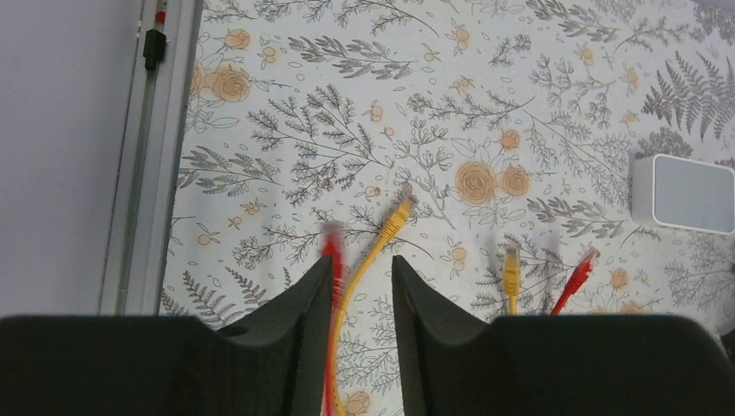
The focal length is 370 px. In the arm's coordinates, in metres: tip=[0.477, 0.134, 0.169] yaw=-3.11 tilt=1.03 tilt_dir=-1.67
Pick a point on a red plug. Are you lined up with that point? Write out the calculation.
Red plug: at (582, 269)
Going straight down, the gripper lands at: (323, 261)
Error right in the image ~ 0.244 m
Error up in the image ~ -0.006 m
Image right, in the arm's axes = (cos(yaw), sin(yaw)) = (cos(-3.11), sin(-3.11)) = (-1.000, -0.032)
Image up, in the arm's axes = (-sin(yaw), cos(yaw)) = (0.032, -1.000)
Move = error right * image right + error up * image up = 0.244 * (-1.000, -0.032) + (-0.006) * (0.032, -1.000) = (-0.244, -0.002) m
New position = tip + move = (0.477, 0.134) + (-0.244, -0.002) = (0.233, 0.132) m
Distance to move = sqrt((-0.244)**2 + (-0.002)**2) = 0.244 m
Lined up (within 0.02 m)? 0.244 >= 0.02, so no
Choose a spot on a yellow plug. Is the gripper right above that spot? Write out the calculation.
Yellow plug: at (511, 269)
Going straight down, the gripper lands at: (323, 261)
Error right in the image ~ 0.156 m
Error up in the image ~ -0.006 m
Image right, in the arm's axes = (cos(yaw), sin(yaw)) = (cos(-3.11), sin(-3.11)) = (-1.000, -0.032)
Image up, in the arm's axes = (-sin(yaw), cos(yaw)) = (0.032, -1.000)
Move = error right * image right + error up * image up = 0.156 * (-1.000, -0.032) + (-0.006) * (0.032, -1.000) = (-0.156, 0.001) m
New position = tip + move = (0.477, 0.134) + (-0.156, 0.001) = (0.321, 0.135) m
Distance to move = sqrt((-0.156)**2 + 0.001**2) = 0.156 m
Lined up (within 0.02 m)? 0.156 >= 0.02, so no
